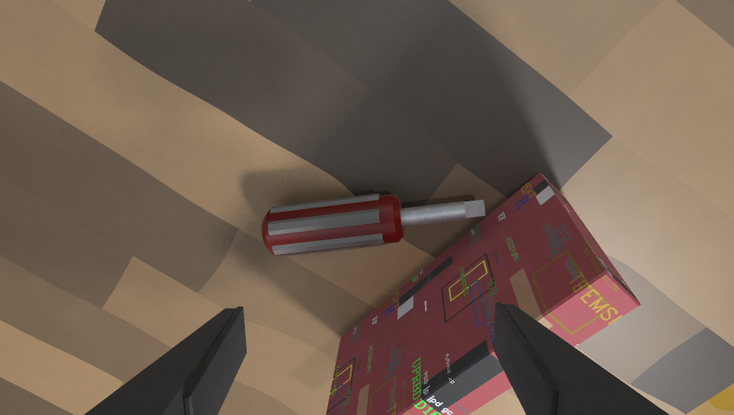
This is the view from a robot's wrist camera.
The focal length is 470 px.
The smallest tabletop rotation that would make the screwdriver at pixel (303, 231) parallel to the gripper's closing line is 9°.
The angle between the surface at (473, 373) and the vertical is 90°.
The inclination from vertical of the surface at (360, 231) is 84°.
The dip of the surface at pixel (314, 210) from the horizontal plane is 67°.
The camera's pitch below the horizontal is 64°.
